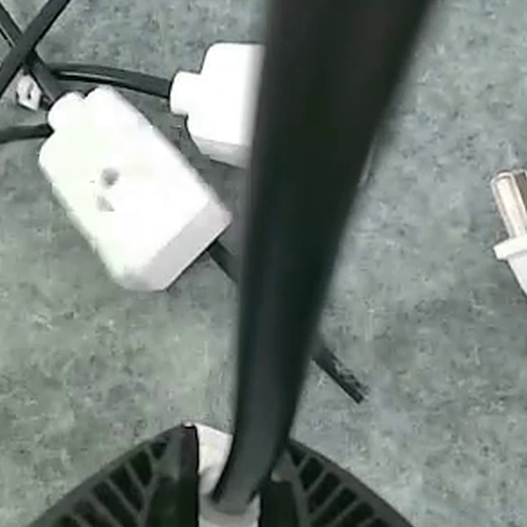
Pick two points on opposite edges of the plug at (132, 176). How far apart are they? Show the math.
Real size ~ 3.3 cm
Endpoints: (75, 223), (171, 145)
Size in pixels = sqrt((171 - 75)**2 + (223 - 145)**2) = 124 px
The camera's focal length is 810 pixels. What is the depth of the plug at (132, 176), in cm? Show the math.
Distance = focal length * real size / size in pixels = 810 * 3.3 / 124 = 21.6 cm
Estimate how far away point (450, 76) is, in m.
0.230
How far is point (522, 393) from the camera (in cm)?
21.0
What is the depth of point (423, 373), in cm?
21.3
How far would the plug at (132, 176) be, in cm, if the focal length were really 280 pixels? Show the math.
Distance = focal length * real size / size in pixels = 280 * 3.3 / 124 = 7.5 cm
